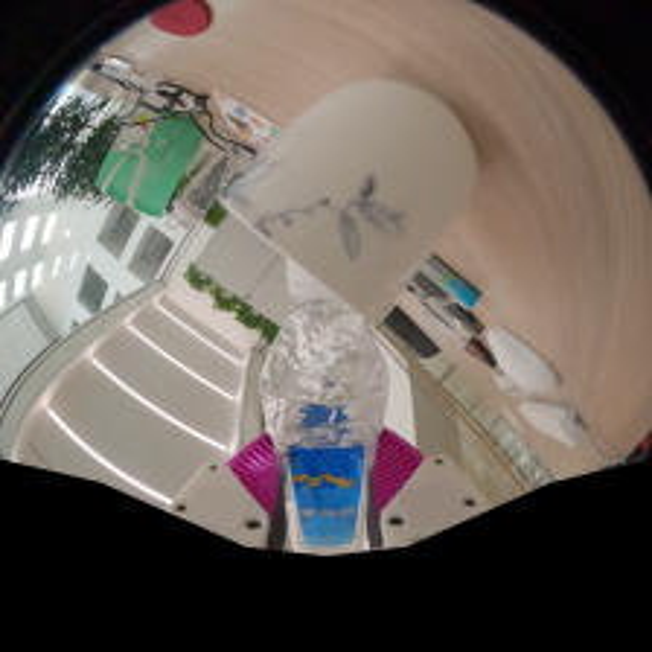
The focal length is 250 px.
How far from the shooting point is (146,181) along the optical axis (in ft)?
1.358

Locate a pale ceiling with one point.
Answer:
(438,74)

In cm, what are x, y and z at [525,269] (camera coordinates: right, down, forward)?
(14.5, -4.1, 14.1)

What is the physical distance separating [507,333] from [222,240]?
2802mm

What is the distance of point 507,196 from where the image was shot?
101 mm

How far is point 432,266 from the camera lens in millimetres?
270

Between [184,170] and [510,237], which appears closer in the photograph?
[510,237]

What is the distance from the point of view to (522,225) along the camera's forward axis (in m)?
0.109

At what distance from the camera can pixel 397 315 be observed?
5.029 feet

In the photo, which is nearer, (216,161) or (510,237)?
(510,237)

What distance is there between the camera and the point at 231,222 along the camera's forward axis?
245.9 cm

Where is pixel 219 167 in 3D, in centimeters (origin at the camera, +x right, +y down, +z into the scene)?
(-23.5, -34.3, 43.8)

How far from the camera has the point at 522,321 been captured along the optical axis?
20.6cm

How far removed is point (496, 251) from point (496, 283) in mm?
54

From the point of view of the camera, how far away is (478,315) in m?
0.314

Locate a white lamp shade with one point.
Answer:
(350, 181)

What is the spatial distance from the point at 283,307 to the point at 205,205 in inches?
99.50

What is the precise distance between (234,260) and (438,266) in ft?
8.902
